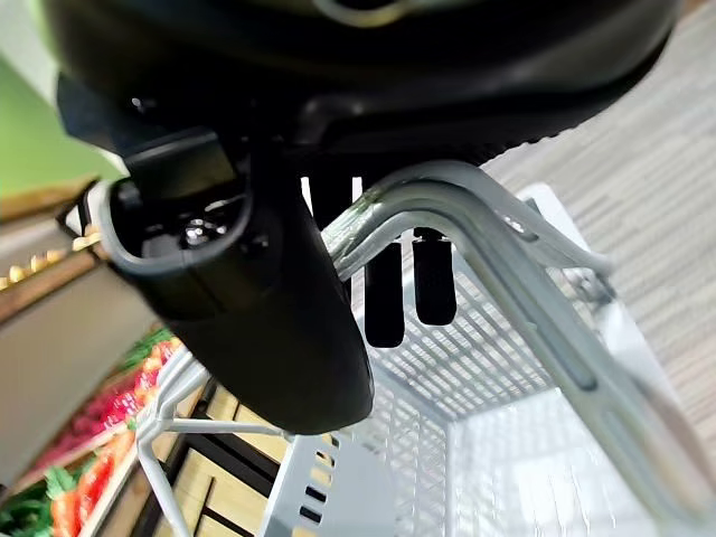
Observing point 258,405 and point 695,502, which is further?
point 695,502

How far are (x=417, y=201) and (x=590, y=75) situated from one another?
0.118ft

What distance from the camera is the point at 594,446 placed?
31.3cm

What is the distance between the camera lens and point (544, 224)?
12.2 cm

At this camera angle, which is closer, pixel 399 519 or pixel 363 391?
pixel 363 391

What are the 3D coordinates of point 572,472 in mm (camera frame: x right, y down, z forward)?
(203, 182, 318)

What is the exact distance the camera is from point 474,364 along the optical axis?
39.4cm

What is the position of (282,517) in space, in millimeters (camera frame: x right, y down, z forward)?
(-58, 186, 264)

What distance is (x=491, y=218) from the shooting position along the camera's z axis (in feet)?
0.253

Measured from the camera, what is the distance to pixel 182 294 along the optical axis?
0.174 ft

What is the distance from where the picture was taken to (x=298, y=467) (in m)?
0.293

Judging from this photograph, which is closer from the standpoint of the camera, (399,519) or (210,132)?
(210,132)

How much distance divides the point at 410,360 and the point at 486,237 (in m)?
0.330

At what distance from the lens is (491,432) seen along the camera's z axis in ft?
1.274

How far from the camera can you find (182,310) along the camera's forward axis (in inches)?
2.17

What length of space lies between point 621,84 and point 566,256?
0.108 m
